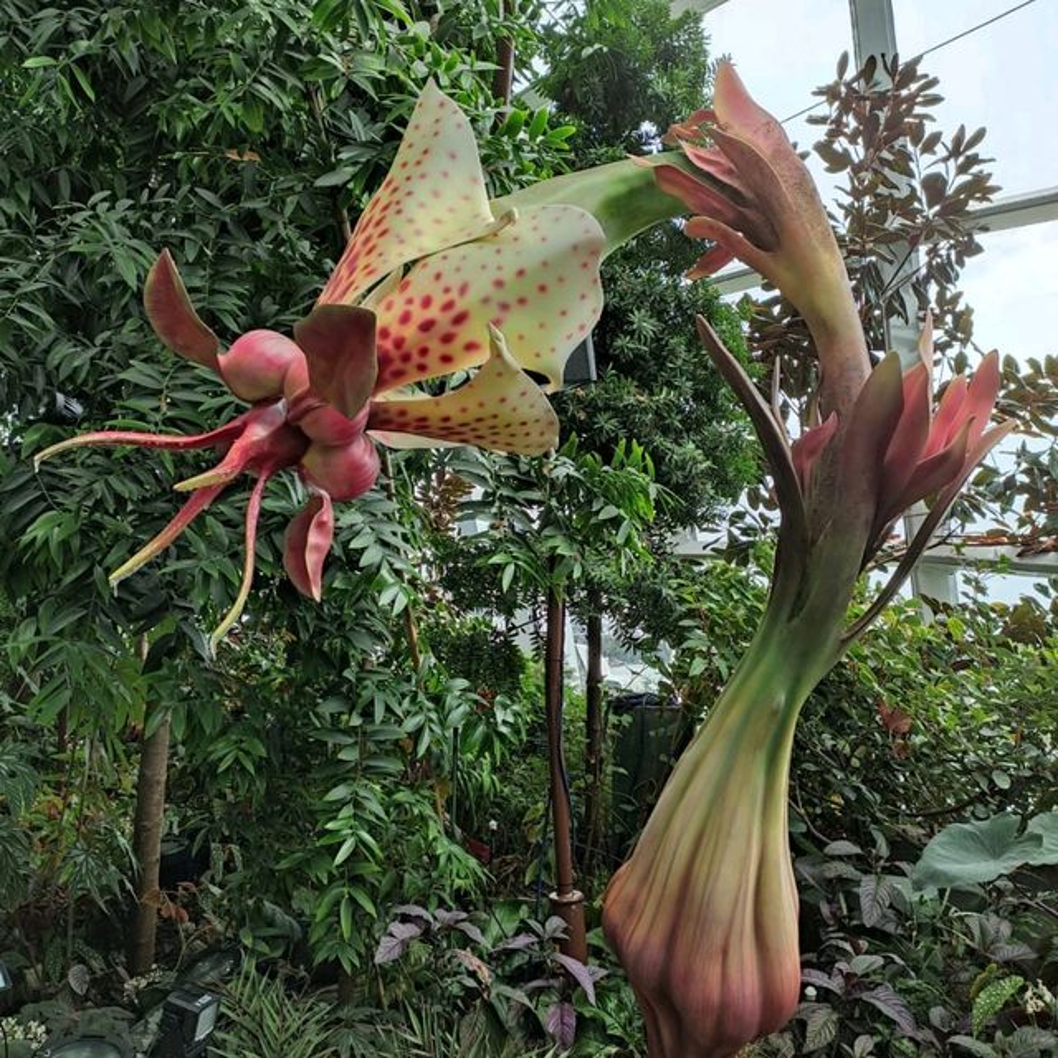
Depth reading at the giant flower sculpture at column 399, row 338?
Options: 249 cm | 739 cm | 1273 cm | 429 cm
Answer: 249 cm
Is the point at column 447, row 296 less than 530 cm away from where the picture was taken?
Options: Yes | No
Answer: Yes
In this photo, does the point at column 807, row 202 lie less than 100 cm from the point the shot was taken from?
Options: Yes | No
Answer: No
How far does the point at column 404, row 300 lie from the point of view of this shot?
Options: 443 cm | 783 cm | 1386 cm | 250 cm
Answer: 250 cm
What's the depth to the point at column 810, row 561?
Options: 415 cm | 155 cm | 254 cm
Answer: 254 cm
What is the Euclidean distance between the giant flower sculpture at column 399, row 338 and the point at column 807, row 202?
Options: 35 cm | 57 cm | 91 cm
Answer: 91 cm
